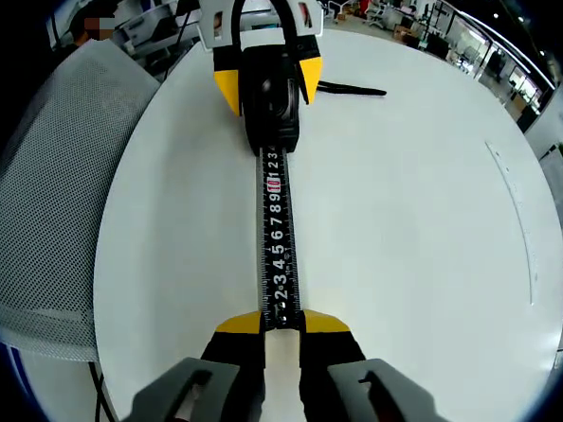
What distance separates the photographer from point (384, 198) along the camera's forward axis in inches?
6.06

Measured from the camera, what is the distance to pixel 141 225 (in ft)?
0.49

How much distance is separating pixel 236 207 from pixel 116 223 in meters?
0.13

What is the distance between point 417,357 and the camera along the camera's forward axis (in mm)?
98

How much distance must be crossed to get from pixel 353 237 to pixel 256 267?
0.241ft

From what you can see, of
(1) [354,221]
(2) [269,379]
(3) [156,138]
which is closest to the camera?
(2) [269,379]

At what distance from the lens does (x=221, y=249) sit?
5.55 inches

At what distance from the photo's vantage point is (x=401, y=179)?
0.16m

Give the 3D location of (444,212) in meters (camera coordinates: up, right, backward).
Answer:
(0.000, 0.158, -0.147)

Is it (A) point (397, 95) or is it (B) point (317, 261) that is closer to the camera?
(B) point (317, 261)

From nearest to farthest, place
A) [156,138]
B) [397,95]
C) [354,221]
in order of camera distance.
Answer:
1. [354,221]
2. [156,138]
3. [397,95]

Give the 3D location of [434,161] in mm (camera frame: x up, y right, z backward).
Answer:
(58, 171, -172)

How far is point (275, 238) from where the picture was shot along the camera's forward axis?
133 millimetres

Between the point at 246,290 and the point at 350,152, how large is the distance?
0.15 meters

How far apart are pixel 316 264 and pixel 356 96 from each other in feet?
0.70

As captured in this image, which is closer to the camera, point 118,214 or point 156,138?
point 118,214

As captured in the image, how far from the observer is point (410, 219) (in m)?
0.14

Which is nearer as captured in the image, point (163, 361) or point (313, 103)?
point (163, 361)

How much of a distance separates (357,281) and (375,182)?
0.09 metres

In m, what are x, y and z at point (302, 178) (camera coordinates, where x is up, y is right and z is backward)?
(0.027, 0.017, -0.163)

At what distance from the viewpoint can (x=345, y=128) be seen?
18.7 centimetres

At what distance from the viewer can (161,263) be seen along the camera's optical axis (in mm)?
137

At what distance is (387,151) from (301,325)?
6.83 inches
